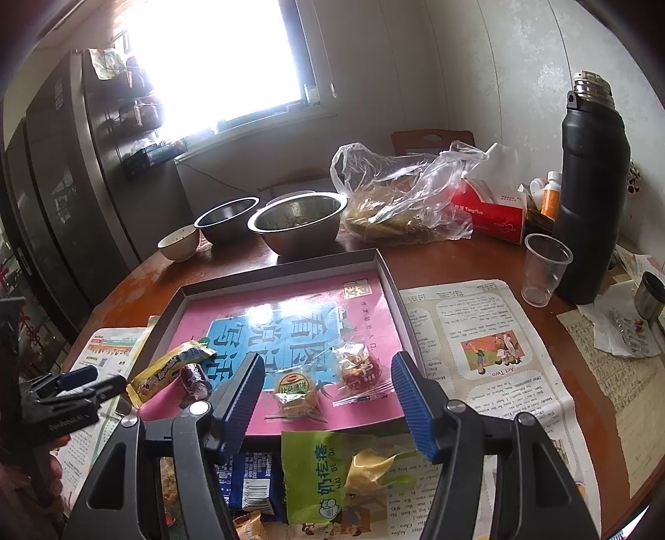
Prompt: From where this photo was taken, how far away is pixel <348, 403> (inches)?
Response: 7.7 inches

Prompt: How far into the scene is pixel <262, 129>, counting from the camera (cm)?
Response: 109.0 centimetres

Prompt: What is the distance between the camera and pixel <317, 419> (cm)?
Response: 18.9 centimetres

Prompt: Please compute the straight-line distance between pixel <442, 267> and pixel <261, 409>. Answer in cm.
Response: 29.4 centimetres

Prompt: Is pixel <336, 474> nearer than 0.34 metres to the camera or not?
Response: Yes

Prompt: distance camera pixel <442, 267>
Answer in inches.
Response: 13.3 inches

